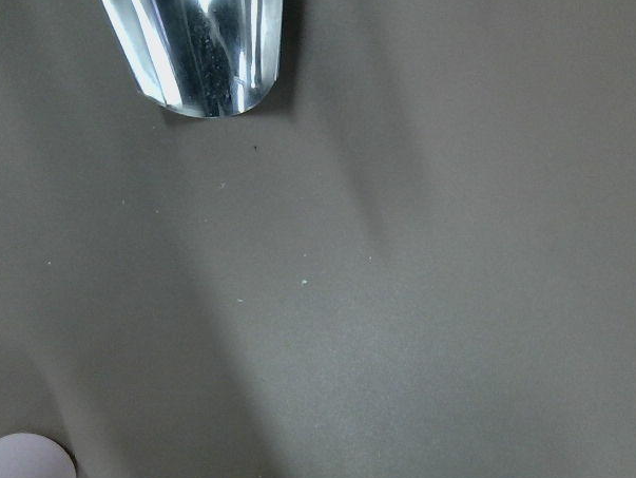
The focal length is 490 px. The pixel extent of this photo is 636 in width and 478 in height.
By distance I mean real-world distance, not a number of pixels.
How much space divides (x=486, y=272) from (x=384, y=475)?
0.14 m

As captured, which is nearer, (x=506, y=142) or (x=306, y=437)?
(x=506, y=142)

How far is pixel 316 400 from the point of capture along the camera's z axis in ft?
0.96

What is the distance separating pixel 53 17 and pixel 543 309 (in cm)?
31.8

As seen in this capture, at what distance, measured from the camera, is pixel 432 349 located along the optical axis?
0.29m

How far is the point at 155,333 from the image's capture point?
282 millimetres

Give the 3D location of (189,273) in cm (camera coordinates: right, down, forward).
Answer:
(-7.3, 2.0, 27.8)

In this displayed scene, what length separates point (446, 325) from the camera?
287mm

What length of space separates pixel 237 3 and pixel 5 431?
0.28 meters

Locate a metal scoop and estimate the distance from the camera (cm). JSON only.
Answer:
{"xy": [192, 44], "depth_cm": 24.2}

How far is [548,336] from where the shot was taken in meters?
0.29

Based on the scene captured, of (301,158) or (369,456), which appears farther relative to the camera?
(369,456)

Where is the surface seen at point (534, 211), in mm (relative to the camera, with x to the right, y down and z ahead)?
(123, -16, 280)

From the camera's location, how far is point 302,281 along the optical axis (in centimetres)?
28.1

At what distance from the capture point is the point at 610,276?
0.29 m

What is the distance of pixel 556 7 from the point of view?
264mm

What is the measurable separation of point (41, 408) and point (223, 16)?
245mm
